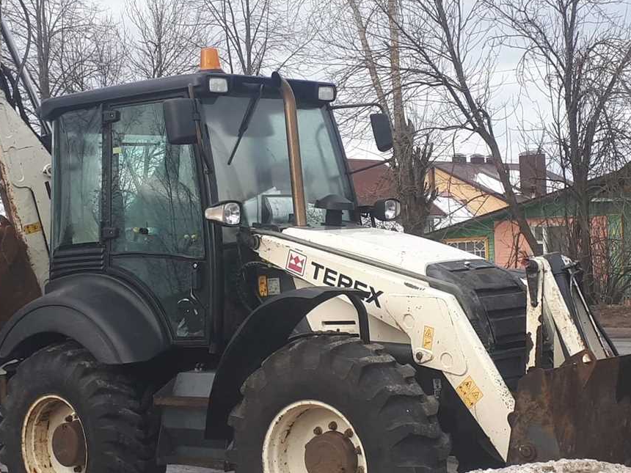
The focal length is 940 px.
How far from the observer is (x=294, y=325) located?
5.12 m

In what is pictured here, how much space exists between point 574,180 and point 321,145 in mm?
14662

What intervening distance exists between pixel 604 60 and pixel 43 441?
15.3 metres

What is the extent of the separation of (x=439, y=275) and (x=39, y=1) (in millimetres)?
19576

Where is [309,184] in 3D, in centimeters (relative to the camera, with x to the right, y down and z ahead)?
(-4, -34, 609)

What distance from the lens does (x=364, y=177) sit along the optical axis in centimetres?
3237

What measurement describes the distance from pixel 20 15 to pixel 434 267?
1892 centimetres

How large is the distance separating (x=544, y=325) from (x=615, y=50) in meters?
14.9

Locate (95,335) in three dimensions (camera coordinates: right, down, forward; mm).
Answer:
(-1302, 587, 5549)

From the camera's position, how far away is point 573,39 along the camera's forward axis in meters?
19.1

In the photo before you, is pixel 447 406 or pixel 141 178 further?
pixel 141 178

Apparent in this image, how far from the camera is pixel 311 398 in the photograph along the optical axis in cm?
470

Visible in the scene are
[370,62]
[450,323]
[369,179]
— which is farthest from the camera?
[369,179]

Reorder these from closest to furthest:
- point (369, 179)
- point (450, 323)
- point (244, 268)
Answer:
1. point (450, 323)
2. point (244, 268)
3. point (369, 179)

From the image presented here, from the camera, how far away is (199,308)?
5653 millimetres

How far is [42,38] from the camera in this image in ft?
72.2

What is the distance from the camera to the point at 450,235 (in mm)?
24941

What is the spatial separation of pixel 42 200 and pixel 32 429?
2.06m

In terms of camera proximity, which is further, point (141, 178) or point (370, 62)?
point (370, 62)

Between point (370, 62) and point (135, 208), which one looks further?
point (370, 62)

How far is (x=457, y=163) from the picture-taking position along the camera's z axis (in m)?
20.7

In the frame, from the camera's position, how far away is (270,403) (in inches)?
190

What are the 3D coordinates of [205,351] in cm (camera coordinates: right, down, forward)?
(-68, 71, 578)
